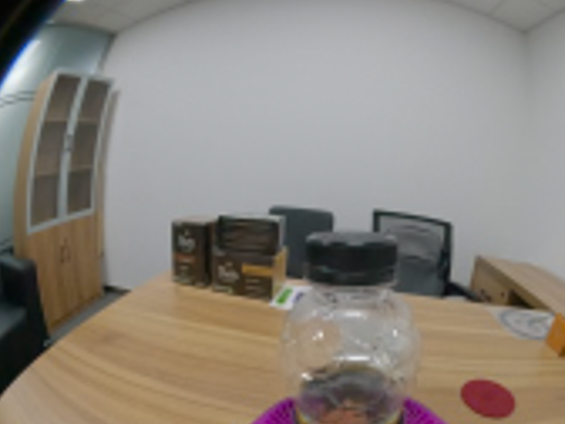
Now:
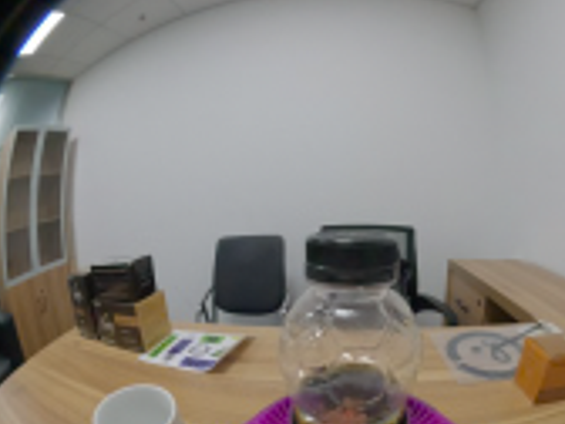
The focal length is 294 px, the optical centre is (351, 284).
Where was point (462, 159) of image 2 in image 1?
[495, 169]
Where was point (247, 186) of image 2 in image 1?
[300, 162]
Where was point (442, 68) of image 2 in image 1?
[489, 85]
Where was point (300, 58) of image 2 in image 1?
[364, 52]
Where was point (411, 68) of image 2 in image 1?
[463, 80]
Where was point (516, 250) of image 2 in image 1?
[530, 255]
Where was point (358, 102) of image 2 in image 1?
[412, 103]
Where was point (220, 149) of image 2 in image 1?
[278, 123]
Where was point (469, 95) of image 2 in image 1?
[509, 113]
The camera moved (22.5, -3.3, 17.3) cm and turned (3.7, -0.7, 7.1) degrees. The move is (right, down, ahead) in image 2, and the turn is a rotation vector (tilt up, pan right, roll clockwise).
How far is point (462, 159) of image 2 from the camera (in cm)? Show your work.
In image 1: (495, 169)
Lens distortion: too large to triangulate
Depth by eye ≈ 152.4 cm
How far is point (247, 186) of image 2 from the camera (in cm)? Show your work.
In image 1: (300, 162)
Lens distortion: too large to triangulate
Depth by eye ≈ 154.3 cm
